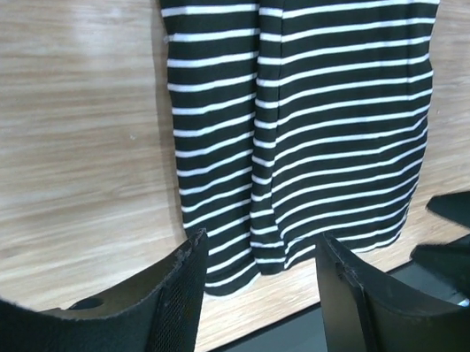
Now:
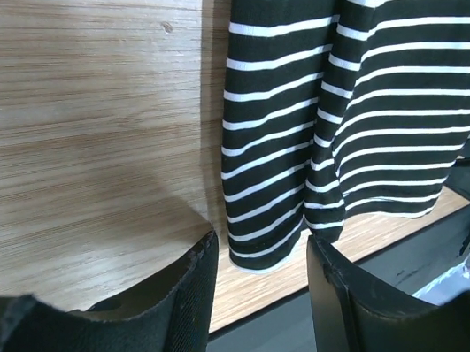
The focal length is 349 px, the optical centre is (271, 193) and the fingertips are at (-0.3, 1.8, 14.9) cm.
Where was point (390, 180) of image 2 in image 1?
[328, 216]
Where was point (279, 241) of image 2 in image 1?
[235, 274]
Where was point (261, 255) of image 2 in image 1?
[221, 284]
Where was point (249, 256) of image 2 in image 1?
[211, 286]
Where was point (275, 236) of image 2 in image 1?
[231, 270]
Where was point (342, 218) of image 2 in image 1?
[283, 255]
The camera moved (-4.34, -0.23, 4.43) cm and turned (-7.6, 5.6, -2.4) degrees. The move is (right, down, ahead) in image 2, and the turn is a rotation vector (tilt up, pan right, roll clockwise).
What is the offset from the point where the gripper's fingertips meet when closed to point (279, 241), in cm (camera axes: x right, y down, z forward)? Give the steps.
Same point in image 1: (235, 274)
Lens distortion: small
With the camera's turn undone = (235, 274) rotated by (7.6, -5.6, 2.4) degrees = (199, 225)
Disparity in x = 199 - 279 = -80 px
Pixels from centre = 199 - 271 = -72 px
Depth = (focal length * move right - pixels from centre * move ahead) / disparity = (349 * (-4.34) - (-72) * 4.43) / (-80) = (-1514.66 - (-318.96)) / (-80) = -1195.7 / (-80) = 14.9 cm
Right of the camera = (x - centre x) * depth / focal length = (279 - 271) * 14.9 / 349 = 0.3 cm
Down from the camera = (y - centre y) * depth / focal length = (241 - 193) * 14.9 / 349 = 2.0 cm
Offset = (right, down, depth) - fingertips = (0.3, 2.0, 14.9) - (-0.3, 1.8, 14.9) = (0.6, 0.2, 0.0) cm
Would closing now pinch that exact spot? yes
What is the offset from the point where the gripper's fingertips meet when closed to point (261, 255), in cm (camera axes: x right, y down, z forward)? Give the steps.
Same point in image 1: (221, 284)
Lens distortion: small
With the camera's turn undone = (221, 284) rotated by (7.6, -5.6, 2.4) degrees = (184, 234)
Disparity in x = 184 - 261 = -77 px
Pixels from centre = 184 - 271 = -87 px
Depth = (focal length * move right - pixels from centre * move ahead) / disparity = (349 * (-4.34) - (-87) * 4.43) / (-77) = (-1514.66 - (-385.41)) / (-77) = -1129.25 / (-77) = 14.7 cm
Right of the camera = (x - centre x) * depth / focal length = (261 - 271) * 14.7 / 349 = -0.4 cm
Down from the camera = (y - centre y) * depth / focal length = (255 - 193) * 14.7 / 349 = 2.6 cm
Offset = (right, down, depth) - fingertips = (-0.4, 2.6, 14.7) - (-0.3, 1.8, 14.9) = (-0.1, 0.8, -0.2) cm
Would closing now pinch that exact spot? yes
